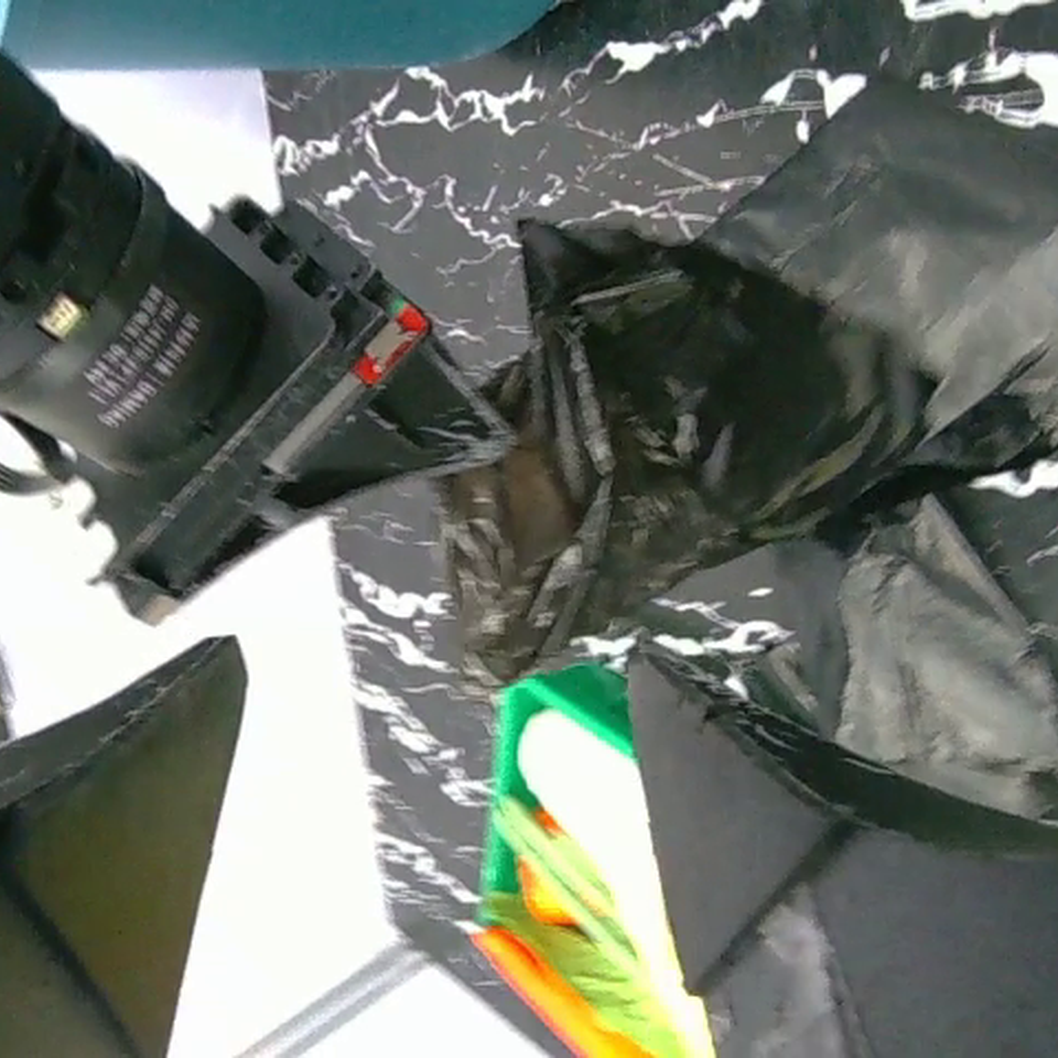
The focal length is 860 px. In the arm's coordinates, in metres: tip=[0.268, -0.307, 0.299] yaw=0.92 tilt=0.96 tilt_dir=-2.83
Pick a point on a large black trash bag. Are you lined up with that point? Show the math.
Large black trash bag: pixel (682, 362)
Going straight down, the gripper lands at: (1008, 411)
Offset right in the image ~ -0.062 m
Offset up in the image ~ 0.023 m
Image right, in the arm's axes = (cos(yaw), sin(yaw)) = (cos(0.92), sin(0.92)) = (0.606, 0.796)
Image up, in the arm's axes = (-sin(yaw), cos(yaw)) = (-0.796, 0.606)
Move = offset right * image right + offset up * image up = -0.062 * (0.606, 0.796) + 0.023 * (-0.796, 0.606) = (-0.056, -0.035) m
Goal = tip + move = (0.268, -0.307) + (-0.056, -0.035) = (0.212, -0.342) m
Length of the move = sqrt((-0.056)**2 + (-0.035)**2) = 0.066 m
Lined up (within 0.02 m)? 0.066 >= 0.02, so no
